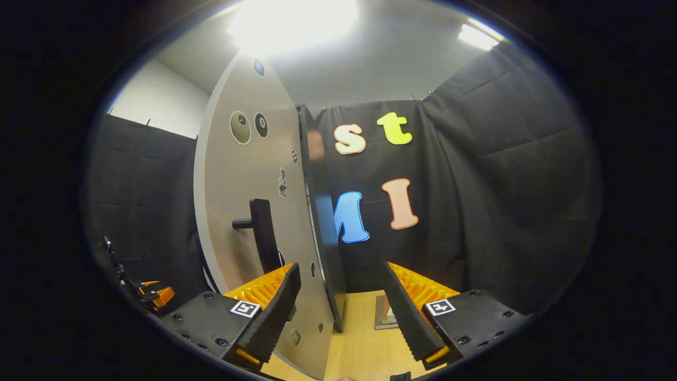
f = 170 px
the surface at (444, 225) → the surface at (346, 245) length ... 52.3 centimetres
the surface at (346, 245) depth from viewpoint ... 83.4 centimetres
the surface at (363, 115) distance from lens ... 93.9 centimetres
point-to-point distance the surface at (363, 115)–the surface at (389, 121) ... 17.2 centimetres
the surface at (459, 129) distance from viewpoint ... 64.2 centimetres
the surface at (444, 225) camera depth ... 73.8 centimetres
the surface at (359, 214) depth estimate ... 84.4 centimetres
